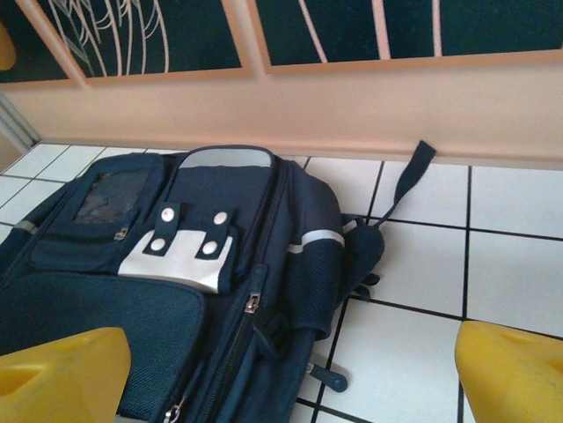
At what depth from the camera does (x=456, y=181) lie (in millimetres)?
394

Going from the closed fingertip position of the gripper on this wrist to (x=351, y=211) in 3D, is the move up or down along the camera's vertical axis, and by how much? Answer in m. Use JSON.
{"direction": "up", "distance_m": 0.039}

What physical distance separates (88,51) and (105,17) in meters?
0.082

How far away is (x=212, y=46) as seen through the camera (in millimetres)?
457

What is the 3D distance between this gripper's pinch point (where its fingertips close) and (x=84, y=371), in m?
0.049

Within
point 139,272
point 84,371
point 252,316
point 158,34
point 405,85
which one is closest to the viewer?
point 84,371

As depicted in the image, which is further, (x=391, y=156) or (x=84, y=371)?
(x=391, y=156)

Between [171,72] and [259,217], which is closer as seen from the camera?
[259,217]

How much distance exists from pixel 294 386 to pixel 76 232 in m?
0.300

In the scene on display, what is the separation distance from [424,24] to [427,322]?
293mm

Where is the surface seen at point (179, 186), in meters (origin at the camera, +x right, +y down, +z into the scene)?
(-0.115, -0.033, 0.393)

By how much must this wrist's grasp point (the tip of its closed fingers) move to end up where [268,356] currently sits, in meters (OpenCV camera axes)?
(-0.011, 0.071, 0.166)

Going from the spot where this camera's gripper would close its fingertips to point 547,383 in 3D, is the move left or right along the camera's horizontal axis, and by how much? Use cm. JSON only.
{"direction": "right", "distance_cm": 4.6}

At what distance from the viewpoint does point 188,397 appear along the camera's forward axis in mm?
235

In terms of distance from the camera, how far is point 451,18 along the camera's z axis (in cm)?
34.0

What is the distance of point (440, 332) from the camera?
28.7 centimetres

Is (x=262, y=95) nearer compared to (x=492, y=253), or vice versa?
(x=492, y=253)

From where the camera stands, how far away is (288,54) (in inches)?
16.88

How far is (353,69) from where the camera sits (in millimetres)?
412

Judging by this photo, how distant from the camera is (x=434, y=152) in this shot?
436 millimetres

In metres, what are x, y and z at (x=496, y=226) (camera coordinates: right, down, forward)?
(0.215, 0.011, 0.343)

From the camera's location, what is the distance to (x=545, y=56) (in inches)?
13.22

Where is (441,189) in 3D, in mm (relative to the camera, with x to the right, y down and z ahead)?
(181, -30, 391)

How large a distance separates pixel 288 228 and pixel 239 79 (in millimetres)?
260

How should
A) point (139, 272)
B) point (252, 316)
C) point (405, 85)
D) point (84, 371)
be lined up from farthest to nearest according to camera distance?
point (405, 85)
point (139, 272)
point (252, 316)
point (84, 371)

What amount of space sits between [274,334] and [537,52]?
0.363m

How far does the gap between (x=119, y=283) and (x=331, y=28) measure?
34.6 cm
